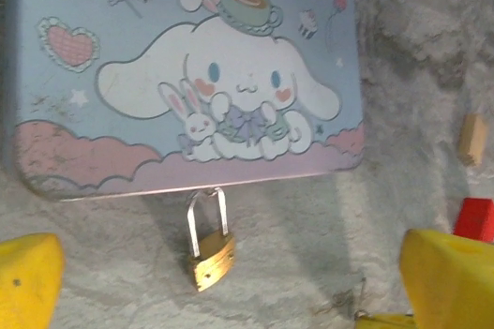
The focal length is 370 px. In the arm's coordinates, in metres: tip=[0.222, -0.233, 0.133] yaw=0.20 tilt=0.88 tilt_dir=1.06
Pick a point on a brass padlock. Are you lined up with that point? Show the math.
Brass padlock: pixel (212, 254)
Where the gripper would land if it went straight down: (85, 216)
Offset right in the image ≈ 0.063 m
Offset up in the image ≈ -0.023 m
Image right, in the arm's axes = (cos(yaw), sin(yaw)) = (cos(0.20), sin(0.20)) = (0.980, 0.199)
Image up, in the arm's axes = (-sin(yaw), cos(yaw)) = (-0.199, 0.980)
Move = offset right * image right + offset up * image up = 0.063 * (0.980, 0.199) + (-0.023) * (-0.199, 0.980) = (0.066, -0.010) m
New position = tip + move = (0.222, -0.233) + (0.066, -0.010) = (0.288, -0.243) m
Length of the move = sqrt(0.066^2 + (-0.010)^2) = 0.067 m
Lined up (within 0.02 m)? 0.067 >= 0.02, so no
